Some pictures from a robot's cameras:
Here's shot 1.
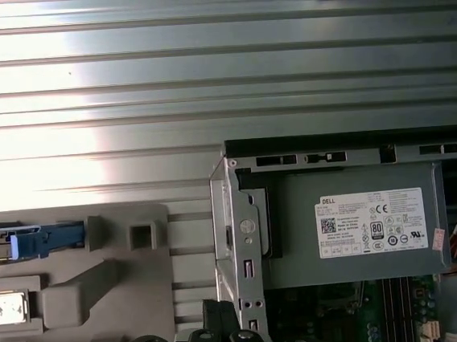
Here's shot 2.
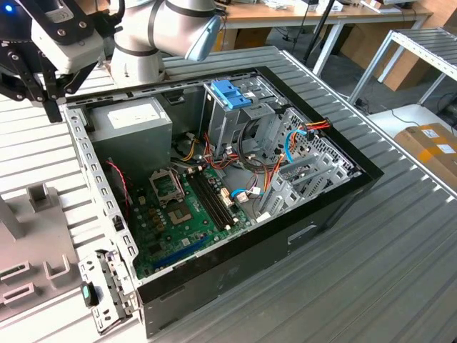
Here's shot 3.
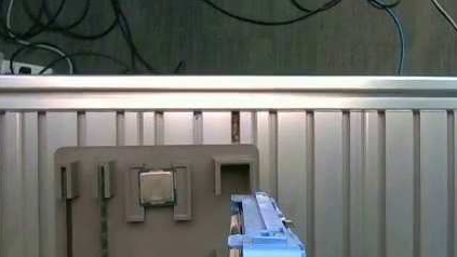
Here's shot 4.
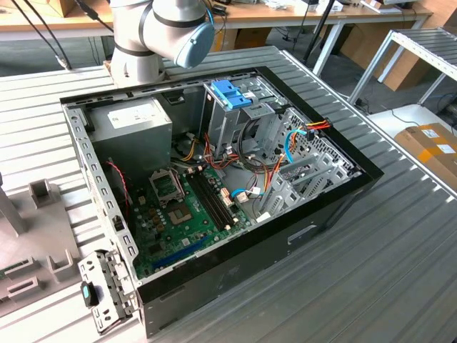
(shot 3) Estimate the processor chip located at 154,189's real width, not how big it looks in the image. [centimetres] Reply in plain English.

The processor chip located at 154,189: about 3.4 cm.

